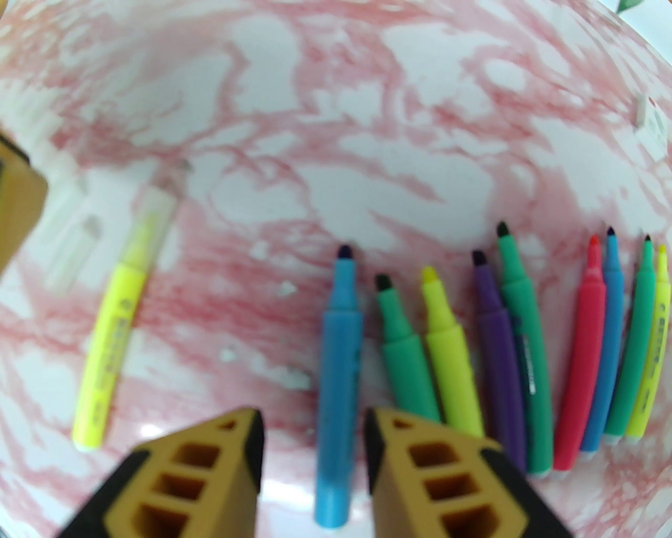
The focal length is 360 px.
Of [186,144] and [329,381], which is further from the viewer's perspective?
[186,144]

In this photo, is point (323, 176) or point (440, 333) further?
point (323, 176)

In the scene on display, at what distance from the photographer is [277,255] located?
0.470ft

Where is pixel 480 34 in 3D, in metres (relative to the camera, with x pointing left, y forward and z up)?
(-0.103, 0.164, 0.136)

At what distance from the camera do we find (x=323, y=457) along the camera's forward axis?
0.117 meters

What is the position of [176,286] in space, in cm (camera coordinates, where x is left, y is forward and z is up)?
(5.9, 14.2, -1.4)

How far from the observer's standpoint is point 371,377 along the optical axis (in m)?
0.132

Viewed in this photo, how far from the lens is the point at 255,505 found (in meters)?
0.081

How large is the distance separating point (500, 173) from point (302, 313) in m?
0.112

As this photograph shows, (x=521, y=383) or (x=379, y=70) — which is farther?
(x=379, y=70)

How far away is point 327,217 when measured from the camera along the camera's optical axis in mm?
145

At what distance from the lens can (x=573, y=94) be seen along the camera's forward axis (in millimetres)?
155

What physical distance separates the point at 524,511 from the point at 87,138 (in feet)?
0.772

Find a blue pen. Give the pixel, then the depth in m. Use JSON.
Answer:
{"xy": [339, 378], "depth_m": 0.121}

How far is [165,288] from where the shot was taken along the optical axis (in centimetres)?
14.2

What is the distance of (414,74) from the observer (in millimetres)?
158

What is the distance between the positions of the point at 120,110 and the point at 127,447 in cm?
17.8

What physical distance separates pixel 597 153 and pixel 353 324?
179 millimetres
